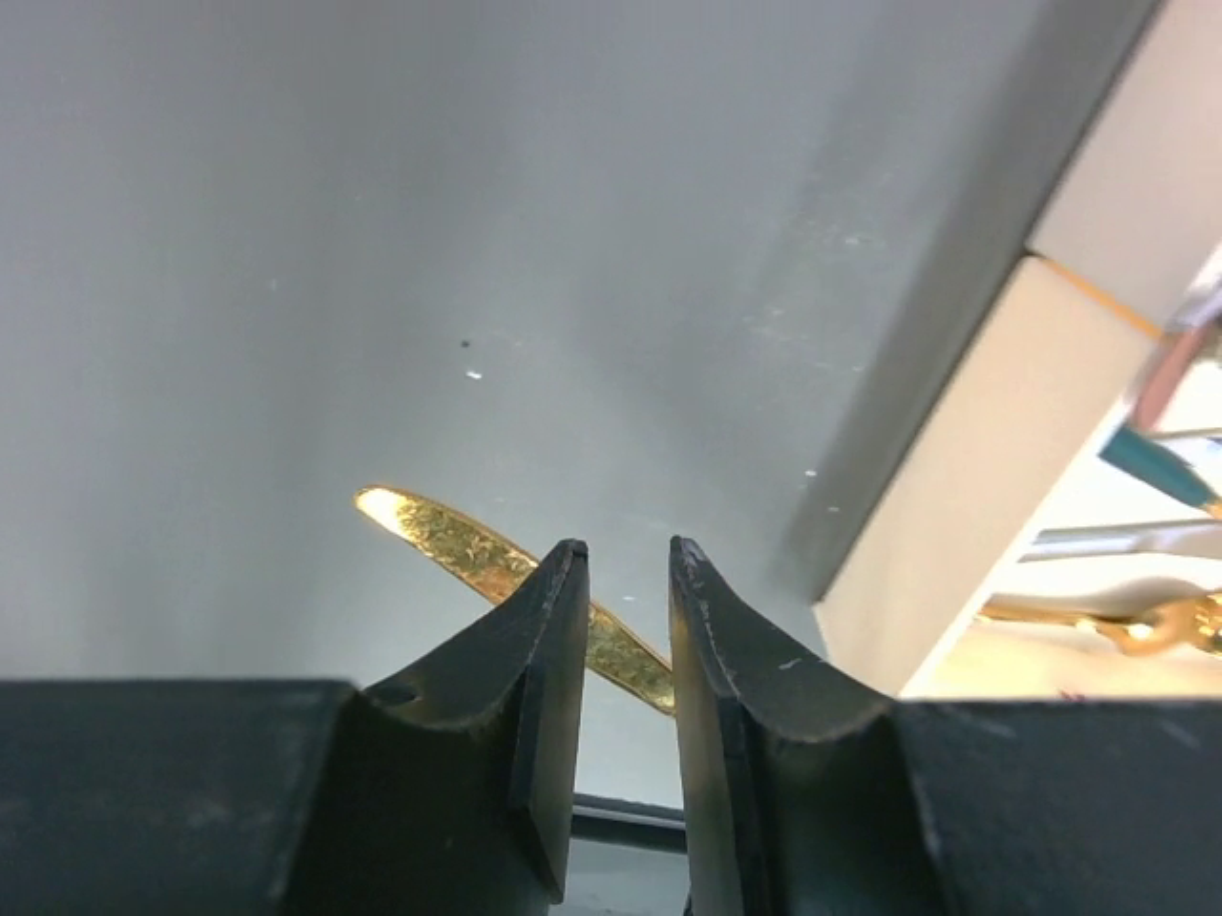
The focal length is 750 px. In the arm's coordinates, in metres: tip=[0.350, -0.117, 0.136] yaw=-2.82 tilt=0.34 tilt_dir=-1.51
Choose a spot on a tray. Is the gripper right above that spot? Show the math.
Tray: pixel (955, 478)
Where the gripper would land: (598, 336)
Gap right in the image ≈ 0.115 m
Gap up in the image ≈ -0.040 m
Image right, in the arm's axes = (cos(yaw), sin(yaw)) = (cos(-2.82), sin(-2.82)) = (-0.949, -0.316)
Image up, in the arm's axes = (-sin(yaw), cos(yaw)) = (0.316, -0.949)
Move = gap right * image right + gap up * image up = 0.115 * (-0.949, -0.316) + (-0.040) * (0.316, -0.949) = (-0.122, 0.002) m
New position = tip + move = (0.350, -0.117) + (-0.122, 0.002) = (0.228, -0.115) m
Length of the move = sqrt((-0.122)^2 + 0.002^2) = 0.122 m
Lined up (within 0.02 m)? 0.122 >= 0.02, so no
